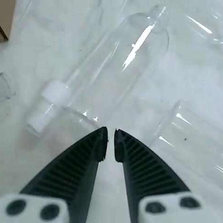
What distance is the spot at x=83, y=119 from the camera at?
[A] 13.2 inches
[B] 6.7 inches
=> B
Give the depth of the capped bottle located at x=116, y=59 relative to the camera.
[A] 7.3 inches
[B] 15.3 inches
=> A
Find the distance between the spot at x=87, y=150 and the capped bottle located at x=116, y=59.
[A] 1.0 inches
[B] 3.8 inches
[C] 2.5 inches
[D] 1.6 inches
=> B
